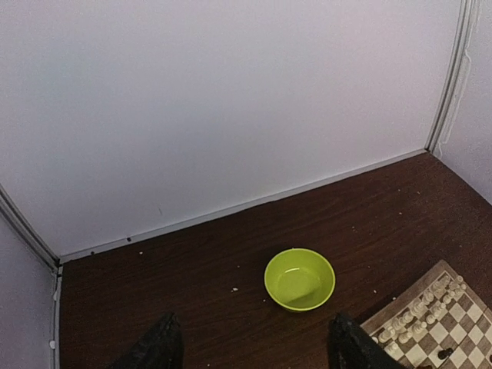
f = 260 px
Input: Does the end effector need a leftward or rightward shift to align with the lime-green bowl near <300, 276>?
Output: right
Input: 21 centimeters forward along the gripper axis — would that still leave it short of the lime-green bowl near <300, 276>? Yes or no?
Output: yes
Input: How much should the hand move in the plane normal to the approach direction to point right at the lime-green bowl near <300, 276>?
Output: right 7.8 centimeters and down 22.4 centimeters
